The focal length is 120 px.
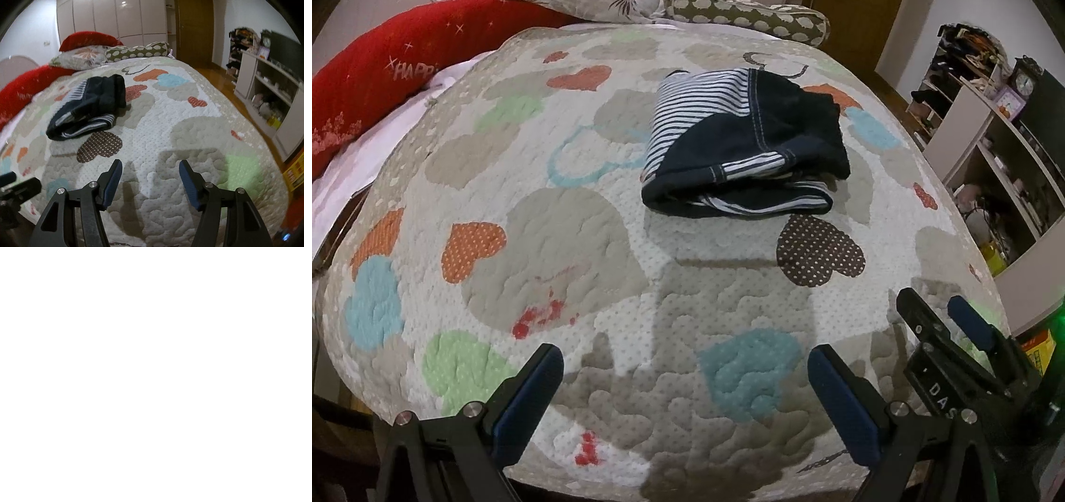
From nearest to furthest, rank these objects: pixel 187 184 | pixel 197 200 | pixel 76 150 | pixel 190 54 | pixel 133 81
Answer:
pixel 197 200 < pixel 187 184 < pixel 76 150 < pixel 133 81 < pixel 190 54

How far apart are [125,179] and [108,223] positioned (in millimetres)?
59

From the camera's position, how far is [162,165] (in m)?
0.141

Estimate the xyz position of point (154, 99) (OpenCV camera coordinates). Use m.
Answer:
(0.009, -0.070, 0.252)

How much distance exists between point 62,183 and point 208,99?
334mm

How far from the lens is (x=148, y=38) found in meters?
1.595

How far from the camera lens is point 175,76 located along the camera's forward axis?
33.2cm

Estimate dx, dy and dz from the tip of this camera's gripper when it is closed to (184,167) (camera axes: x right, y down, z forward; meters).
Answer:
(0.031, -0.002, -0.026)

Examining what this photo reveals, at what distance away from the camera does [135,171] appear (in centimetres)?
13.7

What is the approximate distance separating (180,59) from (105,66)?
2372 millimetres

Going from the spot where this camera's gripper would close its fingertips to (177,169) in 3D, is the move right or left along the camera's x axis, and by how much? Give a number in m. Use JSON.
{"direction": "right", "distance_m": 0.033}

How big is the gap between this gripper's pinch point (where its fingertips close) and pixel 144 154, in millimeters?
26

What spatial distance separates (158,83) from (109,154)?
242mm

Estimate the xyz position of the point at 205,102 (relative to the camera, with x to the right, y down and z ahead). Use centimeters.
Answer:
(12.4, -6.3, 23.7)

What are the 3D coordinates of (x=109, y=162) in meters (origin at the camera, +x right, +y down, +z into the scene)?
(-0.055, 0.043, 0.147)

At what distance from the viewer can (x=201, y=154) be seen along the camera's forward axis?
148 mm

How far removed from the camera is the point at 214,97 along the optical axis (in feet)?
0.849

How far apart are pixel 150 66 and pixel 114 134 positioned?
1.185 ft

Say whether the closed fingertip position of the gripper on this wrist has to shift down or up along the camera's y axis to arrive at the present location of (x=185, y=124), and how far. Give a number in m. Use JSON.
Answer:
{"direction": "up", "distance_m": 0.048}

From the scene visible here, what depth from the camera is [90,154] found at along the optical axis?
0.158 m

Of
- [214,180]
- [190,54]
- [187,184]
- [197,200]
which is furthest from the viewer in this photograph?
[190,54]

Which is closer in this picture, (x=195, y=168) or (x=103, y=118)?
(x=195, y=168)

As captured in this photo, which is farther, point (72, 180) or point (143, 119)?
point (143, 119)

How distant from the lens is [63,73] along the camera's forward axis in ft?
1.885

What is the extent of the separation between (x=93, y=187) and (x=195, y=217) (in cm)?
10.6

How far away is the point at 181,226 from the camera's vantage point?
88mm

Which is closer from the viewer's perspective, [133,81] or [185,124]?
[185,124]
